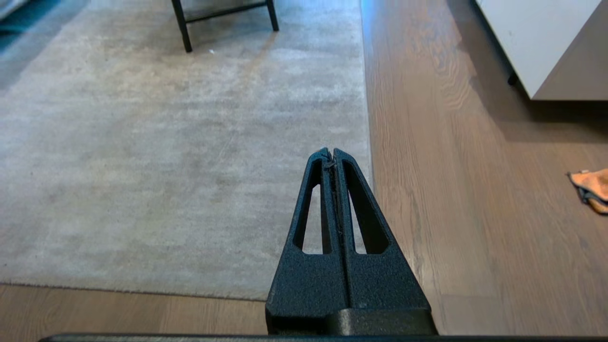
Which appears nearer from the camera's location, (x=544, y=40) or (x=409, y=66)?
(x=544, y=40)

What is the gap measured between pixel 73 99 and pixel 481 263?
1488mm

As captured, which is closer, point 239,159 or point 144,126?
point 239,159

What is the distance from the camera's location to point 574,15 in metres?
0.766

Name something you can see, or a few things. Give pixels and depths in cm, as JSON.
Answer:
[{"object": "cloth", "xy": [591, 185], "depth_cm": 83.7}]

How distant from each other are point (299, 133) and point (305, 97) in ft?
0.610

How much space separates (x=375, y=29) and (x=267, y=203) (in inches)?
39.64

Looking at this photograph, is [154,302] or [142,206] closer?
[154,302]

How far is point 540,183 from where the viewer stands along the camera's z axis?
0.877 meters

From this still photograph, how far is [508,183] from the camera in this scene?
88.3cm

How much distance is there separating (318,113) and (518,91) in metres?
0.738

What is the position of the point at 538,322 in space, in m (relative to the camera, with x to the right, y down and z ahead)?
(0.518, 0.320, 0.670)

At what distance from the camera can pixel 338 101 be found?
111.2cm

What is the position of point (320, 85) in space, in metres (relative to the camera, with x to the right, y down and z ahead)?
(0.063, -0.349, 1.169)

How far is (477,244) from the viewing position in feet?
2.558

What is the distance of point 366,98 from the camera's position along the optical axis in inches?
44.07

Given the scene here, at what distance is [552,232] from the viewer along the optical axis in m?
0.787

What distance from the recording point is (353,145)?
988mm
